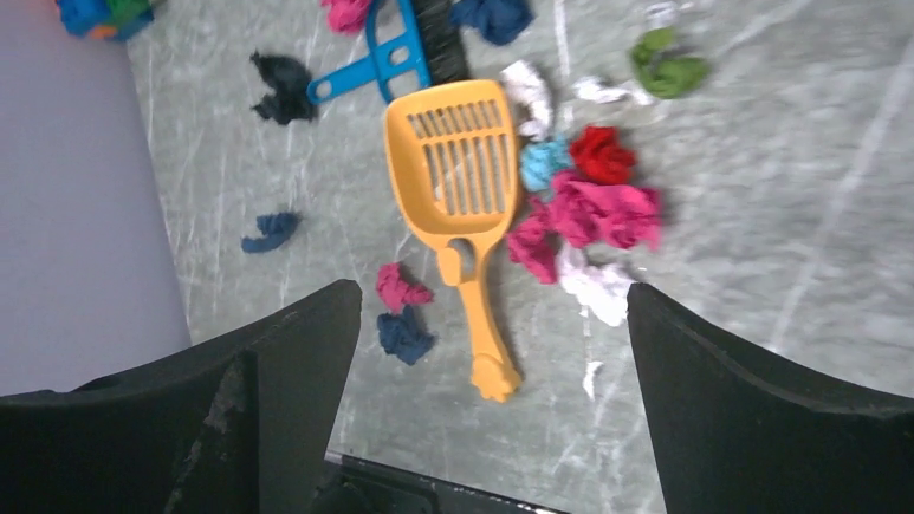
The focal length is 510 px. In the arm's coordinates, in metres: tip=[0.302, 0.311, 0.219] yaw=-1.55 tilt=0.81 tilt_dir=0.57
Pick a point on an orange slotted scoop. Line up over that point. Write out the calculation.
Orange slotted scoop: at (451, 135)
Going straight down, the gripper lands at: (651, 204)
Error right in the image ≈ -0.154 m
Error up in the image ≈ 0.038 m
Image right, in the arm's axes = (cos(yaw), sin(yaw)) = (cos(-1.55), sin(-1.55)) = (0.021, -1.000)
Image up, in the arm's axes = (-sin(yaw), cos(yaw)) = (1.000, 0.021)
Move = error right × image right + error up × image up = -0.154 × (0.021, -1.000) + 0.038 × (1.000, 0.021) = (0.035, 0.155) m
Goal = tip + move = (0.302, 0.311) + (0.035, 0.155) = (0.337, 0.466) m
Distance to move = √(0.035² + 0.155²) = 0.159 m
Already lined up (within 0.02 m)? 0.159 ≥ 0.02, so no
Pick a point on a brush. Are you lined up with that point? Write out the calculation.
Brush: at (429, 41)
Going straight down, the gripper lands at: (651, 204)
Error right in the image ≈ -0.173 m
Error up in the image ≈ 0.107 m
Image right, in the arm's axes = (cos(yaw), sin(yaw)) = (cos(-1.55), sin(-1.55)) = (0.021, -1.000)
Image up, in the arm's axes = (-sin(yaw), cos(yaw)) = (1.000, 0.021)
Move = error right × image right + error up × image up = -0.173 × (0.021, -1.000) + 0.107 × (1.000, 0.021) = (0.103, 0.175) m
Goal = tip + move = (0.302, 0.311) + (0.103, 0.175) = (0.405, 0.486) m
Distance to move = √(0.103² + 0.175²) = 0.203 m
Lined up (within 0.02 m)? 0.203 ≥ 0.02, so no
